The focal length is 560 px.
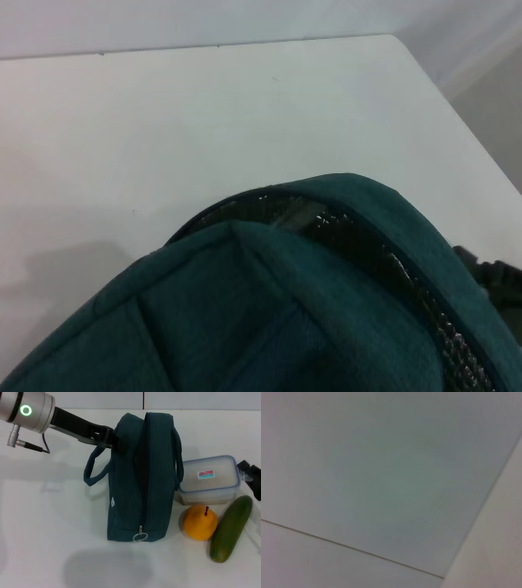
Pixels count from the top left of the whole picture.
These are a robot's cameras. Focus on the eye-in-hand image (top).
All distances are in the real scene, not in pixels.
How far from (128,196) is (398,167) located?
0.347 m

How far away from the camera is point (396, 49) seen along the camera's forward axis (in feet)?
2.648

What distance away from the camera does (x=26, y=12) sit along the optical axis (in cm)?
36.4

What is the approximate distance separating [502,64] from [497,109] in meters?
0.125

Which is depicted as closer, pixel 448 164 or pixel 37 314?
pixel 37 314

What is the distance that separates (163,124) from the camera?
1.477ft

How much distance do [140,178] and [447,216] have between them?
14.97 inches

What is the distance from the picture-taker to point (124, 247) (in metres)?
0.369

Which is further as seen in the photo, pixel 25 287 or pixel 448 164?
pixel 448 164

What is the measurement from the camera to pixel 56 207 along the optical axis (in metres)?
0.356

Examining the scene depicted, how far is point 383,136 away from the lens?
2.138 ft

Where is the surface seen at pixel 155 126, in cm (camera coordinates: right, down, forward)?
(-8.3, -5.5, 44.4)

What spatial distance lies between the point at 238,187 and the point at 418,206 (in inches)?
9.55

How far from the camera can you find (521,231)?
728mm

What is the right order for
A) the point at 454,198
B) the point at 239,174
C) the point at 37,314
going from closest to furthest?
the point at 37,314
the point at 239,174
the point at 454,198

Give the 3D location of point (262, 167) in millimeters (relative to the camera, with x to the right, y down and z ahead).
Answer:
(1, -25, 495)

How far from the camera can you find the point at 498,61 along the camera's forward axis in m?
1.496

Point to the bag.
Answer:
(282, 335)
